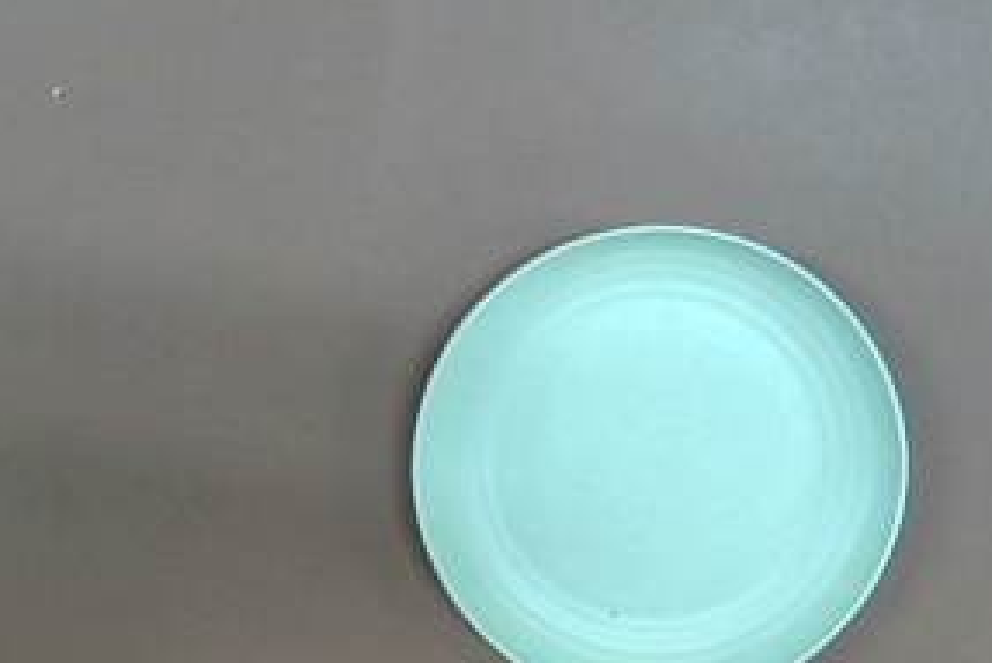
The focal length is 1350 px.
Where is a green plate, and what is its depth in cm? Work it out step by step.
Pixel: (657, 432)
Edges: (489, 295), (832, 638)
Size in the image = sqrt((832 - 489)**2 + (638 - 295)**2) = 485 px
True size ~ 22.4 cm
Distance = focal length * true size / size in the image = 1350 * 22.4 / 485 = 62.4 cm
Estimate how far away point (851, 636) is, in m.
0.64
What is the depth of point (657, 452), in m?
0.63
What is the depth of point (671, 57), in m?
0.60
